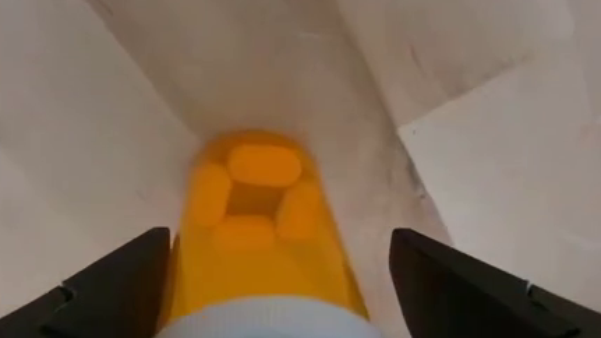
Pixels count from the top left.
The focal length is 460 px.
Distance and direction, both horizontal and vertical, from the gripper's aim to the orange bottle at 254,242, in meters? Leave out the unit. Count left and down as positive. [0.008, -0.009]
